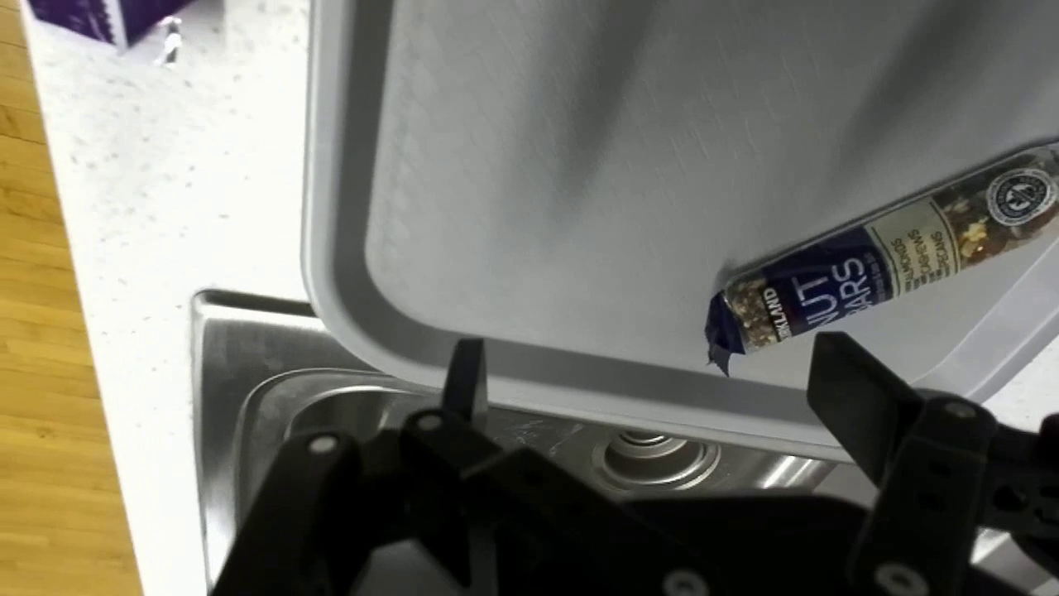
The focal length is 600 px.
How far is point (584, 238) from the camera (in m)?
0.232
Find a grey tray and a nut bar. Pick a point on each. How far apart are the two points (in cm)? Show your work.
Grey tray: pixel (538, 182), depth ≈ 21.7 cm
Nut bar: pixel (869, 261), depth ≈ 22.3 cm
Offset in the image plane ≈ 12.5 cm
Depth offset = 22.3 - 21.7 = 0.6 cm
Total distance = √(offset in the image plane² + depth offset²) = √(12.5² + 0.6²) = 12.5 cm
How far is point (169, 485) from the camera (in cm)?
32.0
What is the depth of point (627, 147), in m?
0.210
